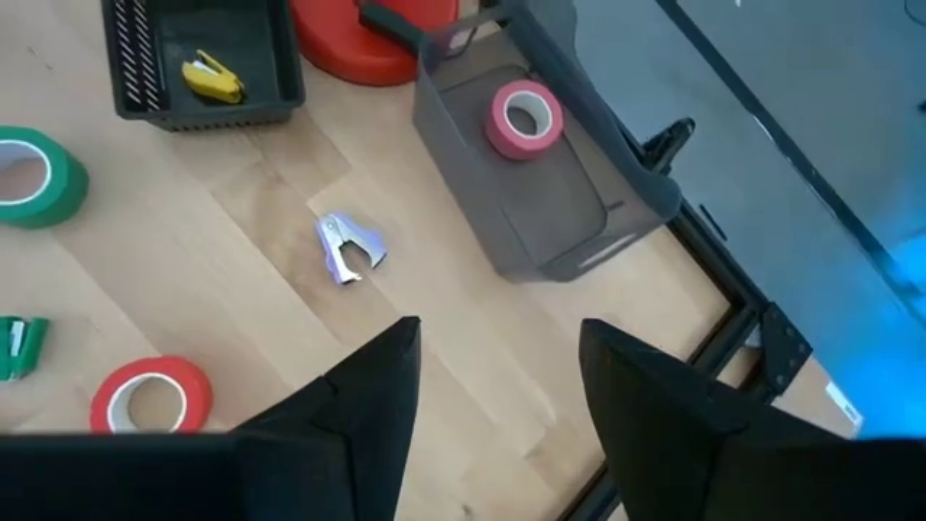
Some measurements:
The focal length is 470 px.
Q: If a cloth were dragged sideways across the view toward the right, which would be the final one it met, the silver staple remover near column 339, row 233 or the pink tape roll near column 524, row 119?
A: The pink tape roll
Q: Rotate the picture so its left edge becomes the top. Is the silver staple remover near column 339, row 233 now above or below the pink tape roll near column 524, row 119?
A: Above
